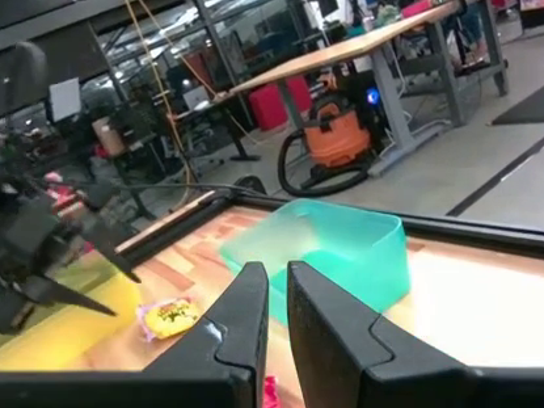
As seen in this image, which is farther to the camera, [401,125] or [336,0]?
[336,0]

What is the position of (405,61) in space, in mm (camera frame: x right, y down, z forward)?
(1018, -1093, 3357)

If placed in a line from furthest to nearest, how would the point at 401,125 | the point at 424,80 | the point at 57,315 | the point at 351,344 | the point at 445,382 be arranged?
the point at 424,80, the point at 401,125, the point at 57,315, the point at 351,344, the point at 445,382

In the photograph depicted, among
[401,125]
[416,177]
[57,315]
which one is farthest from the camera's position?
[401,125]

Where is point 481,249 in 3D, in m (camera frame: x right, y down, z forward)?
(0.194, 0.043, 0.407)

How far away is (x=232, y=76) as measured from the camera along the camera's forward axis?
4.719 m

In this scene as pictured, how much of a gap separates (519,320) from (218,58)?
469.7 cm

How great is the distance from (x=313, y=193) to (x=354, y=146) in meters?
0.482

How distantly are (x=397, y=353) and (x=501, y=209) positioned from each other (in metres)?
2.359

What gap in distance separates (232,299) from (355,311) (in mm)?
23

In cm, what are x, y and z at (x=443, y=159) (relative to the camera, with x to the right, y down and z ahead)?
(115.1, -29.9, 295.5)

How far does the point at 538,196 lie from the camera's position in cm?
211.6

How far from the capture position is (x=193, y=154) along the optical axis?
4.715m

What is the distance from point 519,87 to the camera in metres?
3.561

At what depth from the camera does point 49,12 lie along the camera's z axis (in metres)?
4.099

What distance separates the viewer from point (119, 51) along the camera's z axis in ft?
14.245

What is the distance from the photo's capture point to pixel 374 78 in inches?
123.46

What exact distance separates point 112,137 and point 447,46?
297.5 centimetres

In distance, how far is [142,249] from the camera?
30.08 inches

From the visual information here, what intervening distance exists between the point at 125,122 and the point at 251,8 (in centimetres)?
188.4

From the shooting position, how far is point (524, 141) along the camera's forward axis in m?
2.704

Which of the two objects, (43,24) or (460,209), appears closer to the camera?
(460,209)

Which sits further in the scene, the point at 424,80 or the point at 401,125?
the point at 424,80
